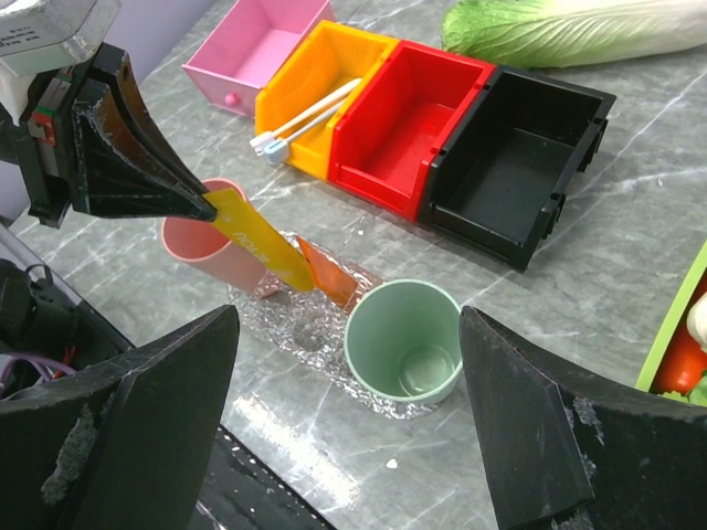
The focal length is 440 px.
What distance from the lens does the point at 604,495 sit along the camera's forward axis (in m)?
0.062

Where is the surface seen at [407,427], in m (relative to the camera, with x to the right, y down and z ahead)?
(0.042, 0.154, 0.403)

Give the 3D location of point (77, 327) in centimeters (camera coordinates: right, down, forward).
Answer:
(-35.6, 8.1, 54.0)

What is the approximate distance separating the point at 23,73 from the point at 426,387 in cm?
36.1

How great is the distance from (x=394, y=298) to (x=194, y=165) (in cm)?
41.8

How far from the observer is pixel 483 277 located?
44.3 cm

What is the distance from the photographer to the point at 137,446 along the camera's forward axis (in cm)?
8.4

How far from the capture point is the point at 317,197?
1.764 ft

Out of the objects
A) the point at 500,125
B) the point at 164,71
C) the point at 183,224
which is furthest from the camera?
the point at 164,71

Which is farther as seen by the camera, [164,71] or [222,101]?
[164,71]

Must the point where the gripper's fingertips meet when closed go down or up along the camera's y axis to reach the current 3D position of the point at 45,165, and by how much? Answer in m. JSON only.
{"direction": "up", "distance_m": 0.069}

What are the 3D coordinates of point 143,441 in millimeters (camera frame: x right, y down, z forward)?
(-44, 36, 86)

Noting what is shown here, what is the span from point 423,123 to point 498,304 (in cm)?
25.0

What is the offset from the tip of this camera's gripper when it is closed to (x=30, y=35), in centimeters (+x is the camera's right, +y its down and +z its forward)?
(-11.8, -10.3, 1.2)

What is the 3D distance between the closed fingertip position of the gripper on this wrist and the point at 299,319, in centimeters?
33.3

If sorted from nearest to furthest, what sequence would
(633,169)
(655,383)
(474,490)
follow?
(655,383), (474,490), (633,169)

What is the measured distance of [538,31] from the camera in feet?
1.551

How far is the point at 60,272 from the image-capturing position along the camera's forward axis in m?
0.599

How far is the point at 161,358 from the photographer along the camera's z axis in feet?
0.313

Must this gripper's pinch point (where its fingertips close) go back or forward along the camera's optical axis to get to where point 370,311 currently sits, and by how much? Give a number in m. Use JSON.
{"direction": "forward", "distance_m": 0.183}

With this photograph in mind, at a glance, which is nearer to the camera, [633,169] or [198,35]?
[633,169]

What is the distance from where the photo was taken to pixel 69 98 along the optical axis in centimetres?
20.2

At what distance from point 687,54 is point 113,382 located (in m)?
0.638

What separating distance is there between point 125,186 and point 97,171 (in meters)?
0.020

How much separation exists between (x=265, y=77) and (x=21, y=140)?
1.630ft

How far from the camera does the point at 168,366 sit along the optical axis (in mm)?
97
